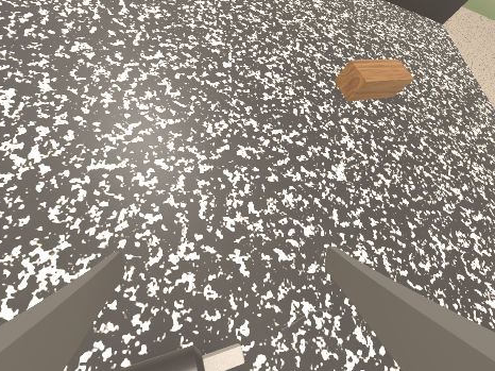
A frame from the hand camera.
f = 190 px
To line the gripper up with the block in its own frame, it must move 10.9 cm up.
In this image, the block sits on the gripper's right.
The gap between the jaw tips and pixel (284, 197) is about 6.8 cm.
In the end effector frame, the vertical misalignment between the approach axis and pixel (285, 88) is 10.1 cm up.
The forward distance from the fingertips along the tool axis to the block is 11.8 cm.
